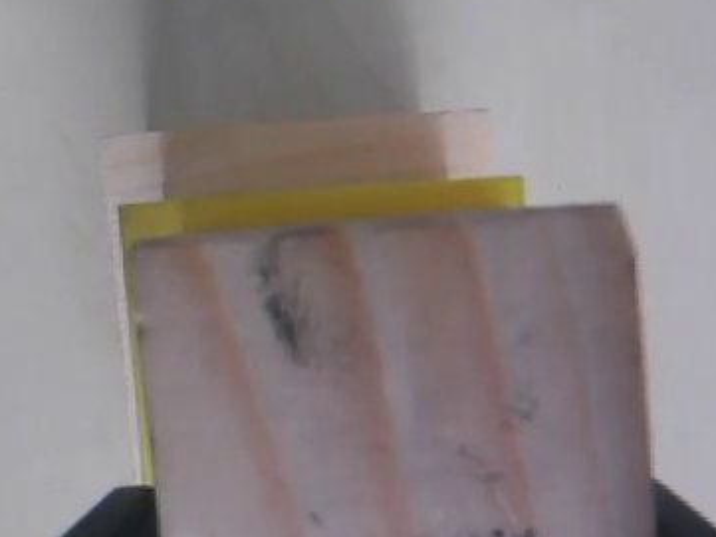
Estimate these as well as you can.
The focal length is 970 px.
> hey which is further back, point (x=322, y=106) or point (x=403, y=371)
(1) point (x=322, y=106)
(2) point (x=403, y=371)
(1) point (x=322, y=106)
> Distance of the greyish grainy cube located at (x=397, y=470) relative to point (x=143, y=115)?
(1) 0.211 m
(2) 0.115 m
(1) 0.211 m
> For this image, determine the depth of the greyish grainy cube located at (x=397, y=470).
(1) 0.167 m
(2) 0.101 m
(2) 0.101 m
